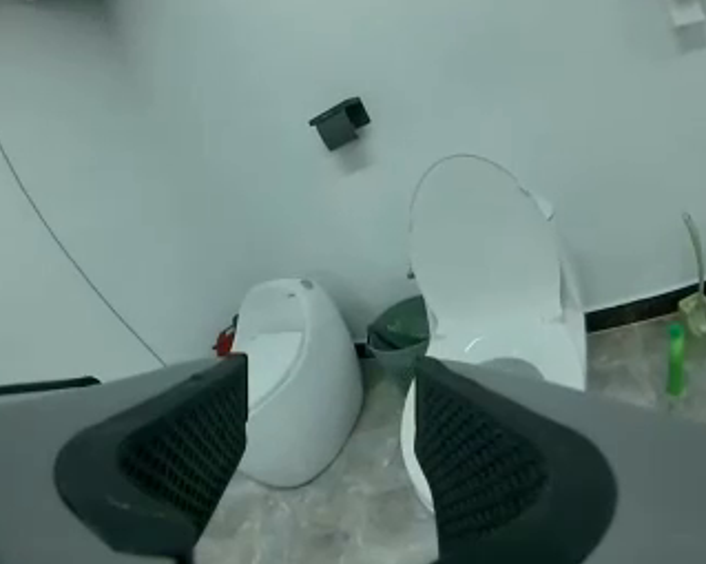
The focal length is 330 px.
1. Which is closer: point column 607, row 178, point column 237, row 273?
point column 607, row 178
2. Estimate depth: the lid at pixel column 485, row 244. Use m. A rough figure will do.
0.8
3. Along the viewing direction, how far away is point column 346, row 144 (m)? A rough figure will do.
1.2
4. Which has the larger depth value, point column 468, row 76 or point column 107, row 140?
point column 107, row 140
5. Who's farther from the camera here, point column 204, row 270 or point column 257, row 293?
point column 204, row 270
6. What's the 3D distance point column 257, row 293 to point column 237, row 273 (m)? A rough figure will do.
0.6
